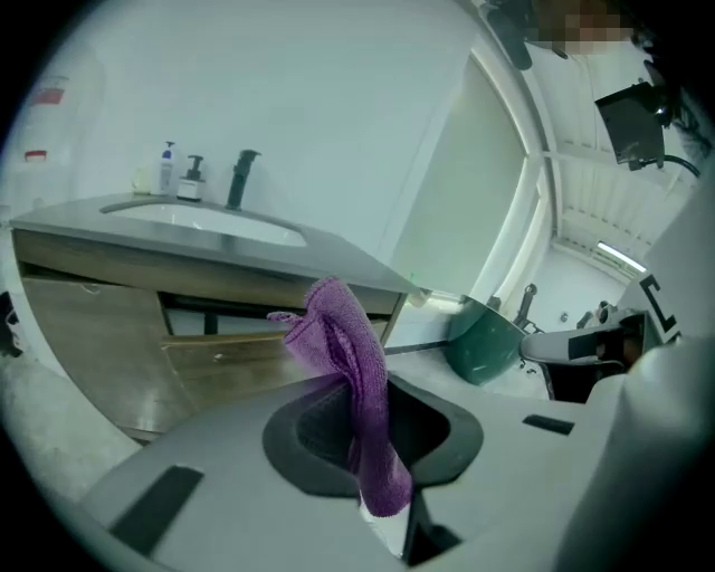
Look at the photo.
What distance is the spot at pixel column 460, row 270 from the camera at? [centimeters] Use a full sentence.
From where the picture was taken, the spot at pixel column 460, row 270 is about 159 centimeters away.
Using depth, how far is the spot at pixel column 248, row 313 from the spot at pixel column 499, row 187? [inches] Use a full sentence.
The distance of the spot at pixel column 248, row 313 from the spot at pixel column 499, row 187 is about 86 inches.
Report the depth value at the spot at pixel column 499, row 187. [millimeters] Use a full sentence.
The spot at pixel column 499, row 187 is at a depth of 1311 millimeters.
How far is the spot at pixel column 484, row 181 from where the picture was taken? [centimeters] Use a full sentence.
The depth of the spot at pixel column 484, row 181 is 117 centimeters.
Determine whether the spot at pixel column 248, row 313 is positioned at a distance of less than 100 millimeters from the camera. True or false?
false
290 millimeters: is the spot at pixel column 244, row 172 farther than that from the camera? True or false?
true
